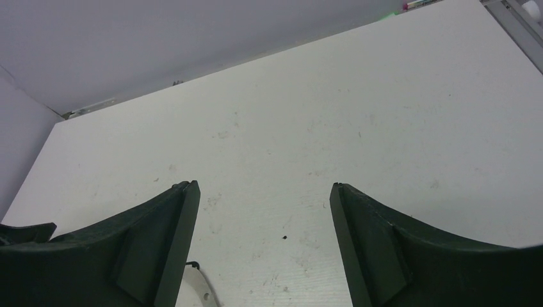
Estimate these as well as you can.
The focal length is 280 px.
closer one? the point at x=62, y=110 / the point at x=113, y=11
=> the point at x=113, y=11
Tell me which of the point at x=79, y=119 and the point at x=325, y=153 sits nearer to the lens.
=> the point at x=325, y=153
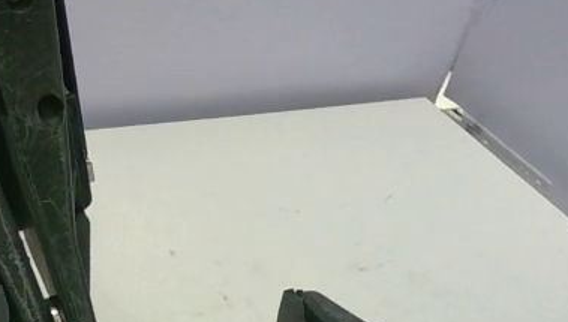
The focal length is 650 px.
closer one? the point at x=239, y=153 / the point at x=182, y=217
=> the point at x=182, y=217
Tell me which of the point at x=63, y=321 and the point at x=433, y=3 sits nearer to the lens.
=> the point at x=63, y=321
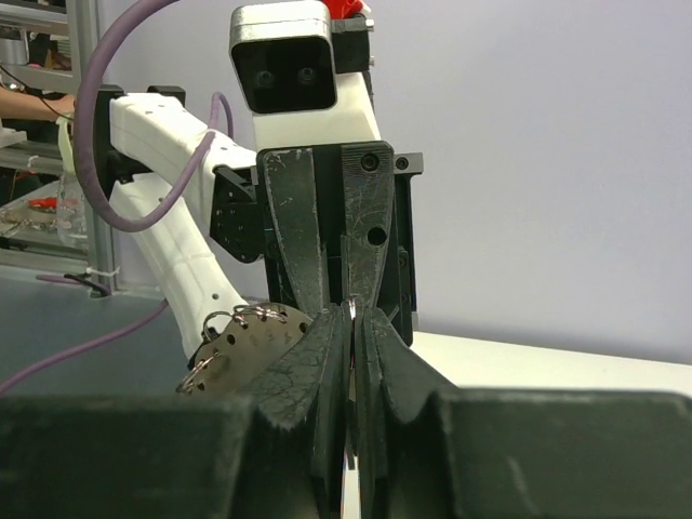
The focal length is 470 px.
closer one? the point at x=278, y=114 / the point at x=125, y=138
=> the point at x=278, y=114
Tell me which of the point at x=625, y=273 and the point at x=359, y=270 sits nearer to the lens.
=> the point at x=359, y=270
